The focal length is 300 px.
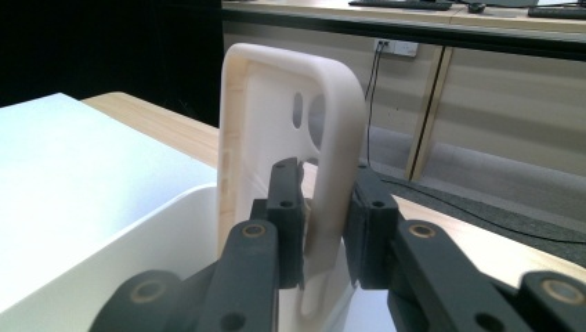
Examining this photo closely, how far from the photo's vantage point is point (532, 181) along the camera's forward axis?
1170 mm

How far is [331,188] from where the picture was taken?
0.257ft

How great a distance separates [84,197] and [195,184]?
0.110 m

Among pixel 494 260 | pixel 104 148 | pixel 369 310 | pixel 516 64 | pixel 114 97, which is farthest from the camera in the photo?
pixel 516 64

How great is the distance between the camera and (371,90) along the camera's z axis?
1.317 meters

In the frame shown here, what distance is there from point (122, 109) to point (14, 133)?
0.512 ft

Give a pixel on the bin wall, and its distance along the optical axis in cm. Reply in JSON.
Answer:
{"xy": [104, 255], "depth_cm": 10.5}

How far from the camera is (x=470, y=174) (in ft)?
4.254

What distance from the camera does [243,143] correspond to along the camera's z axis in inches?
5.26

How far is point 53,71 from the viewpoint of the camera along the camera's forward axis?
1207 millimetres

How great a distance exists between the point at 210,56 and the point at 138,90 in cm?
46.8

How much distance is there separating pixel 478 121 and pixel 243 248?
4.381 ft

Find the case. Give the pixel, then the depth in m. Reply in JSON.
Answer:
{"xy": [304, 155], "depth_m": 0.098}

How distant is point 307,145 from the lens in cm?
9.6

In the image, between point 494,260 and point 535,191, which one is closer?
point 494,260

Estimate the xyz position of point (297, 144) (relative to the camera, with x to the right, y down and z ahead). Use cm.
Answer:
(0.2, -0.7, 9.9)

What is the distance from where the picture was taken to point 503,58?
3.384ft

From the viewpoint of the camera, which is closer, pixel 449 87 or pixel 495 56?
pixel 495 56

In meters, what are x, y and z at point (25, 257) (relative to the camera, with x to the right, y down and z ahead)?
(-0.213, 0.074, 0.238)
